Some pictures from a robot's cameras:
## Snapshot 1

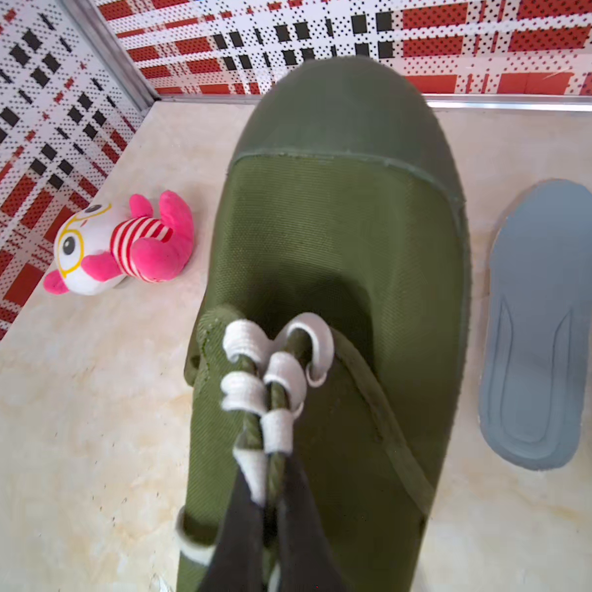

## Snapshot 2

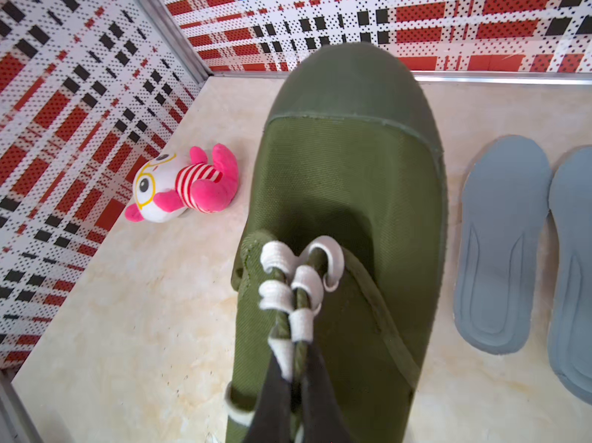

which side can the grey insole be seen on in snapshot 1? Right
